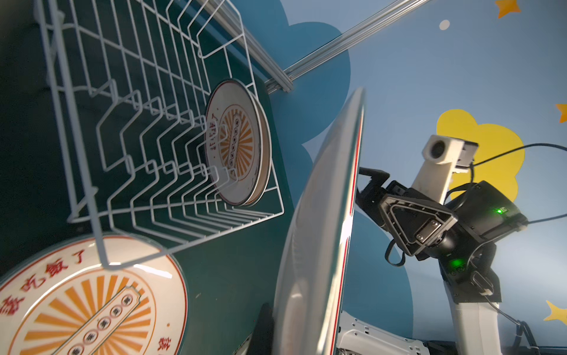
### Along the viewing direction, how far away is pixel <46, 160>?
I'd say 0.211 m.

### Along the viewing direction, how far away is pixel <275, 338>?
I'd say 0.071 m.

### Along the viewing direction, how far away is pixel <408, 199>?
I'd say 0.226 m.

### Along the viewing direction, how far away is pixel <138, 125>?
I'd say 0.298 m.

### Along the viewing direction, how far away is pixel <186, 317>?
I'd say 0.296 m.

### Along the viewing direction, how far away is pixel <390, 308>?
I'd say 0.716 m.

